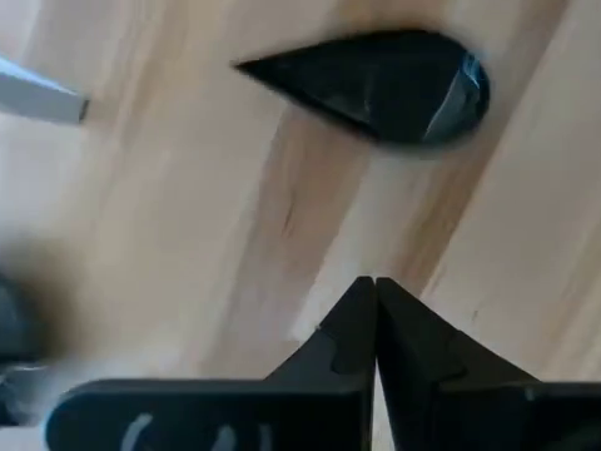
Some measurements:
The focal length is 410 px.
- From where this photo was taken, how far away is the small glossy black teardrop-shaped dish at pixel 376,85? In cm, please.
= 16
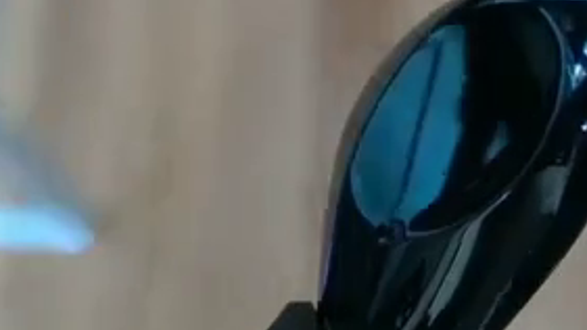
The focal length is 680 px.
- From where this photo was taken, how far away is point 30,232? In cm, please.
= 30
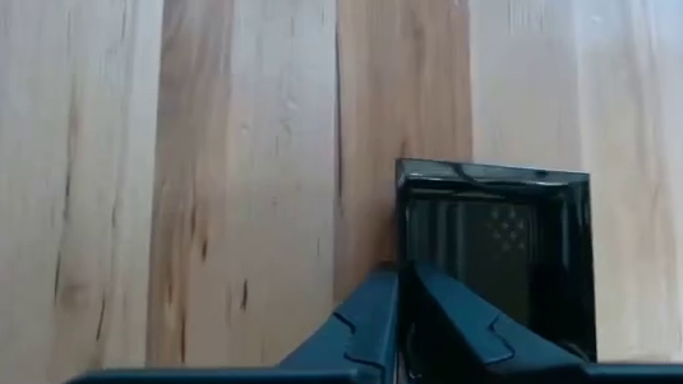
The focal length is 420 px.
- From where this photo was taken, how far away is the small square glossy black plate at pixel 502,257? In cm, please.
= 12
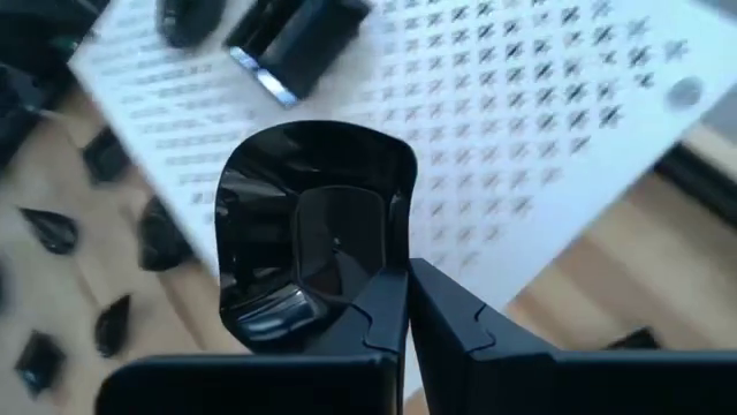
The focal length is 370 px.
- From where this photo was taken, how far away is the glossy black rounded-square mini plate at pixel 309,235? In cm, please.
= 12
